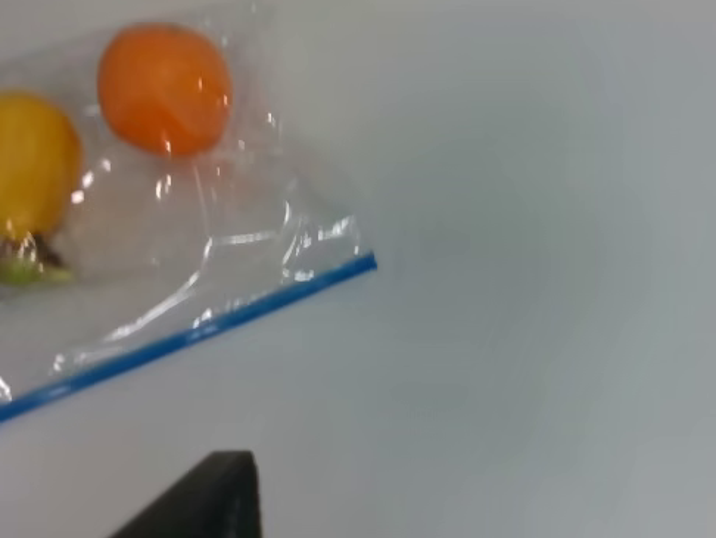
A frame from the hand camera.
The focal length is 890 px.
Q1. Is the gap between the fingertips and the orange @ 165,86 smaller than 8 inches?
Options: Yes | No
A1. No

